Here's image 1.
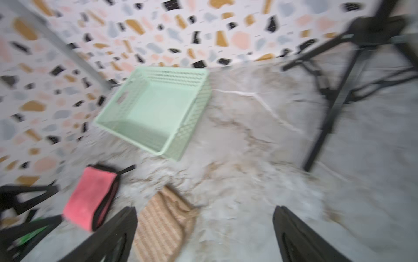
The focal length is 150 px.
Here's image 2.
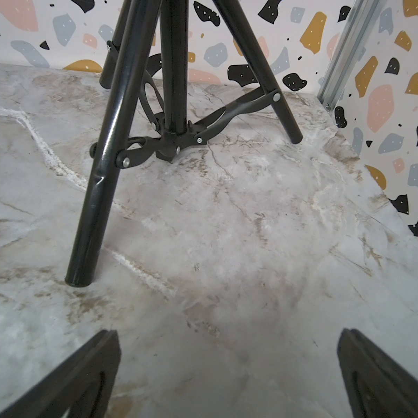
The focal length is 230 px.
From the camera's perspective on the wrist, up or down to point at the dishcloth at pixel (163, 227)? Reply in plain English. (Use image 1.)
In the wrist camera image, pointing straight at the dishcloth at pixel (163, 227) requires the gripper to move down.
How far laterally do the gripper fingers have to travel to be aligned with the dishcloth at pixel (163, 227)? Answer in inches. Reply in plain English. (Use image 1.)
Measured sideways from the fingers, the position of the dishcloth at pixel (163, 227) is 3.8 in to the left.
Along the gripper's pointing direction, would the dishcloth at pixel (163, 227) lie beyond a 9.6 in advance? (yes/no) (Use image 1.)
No.
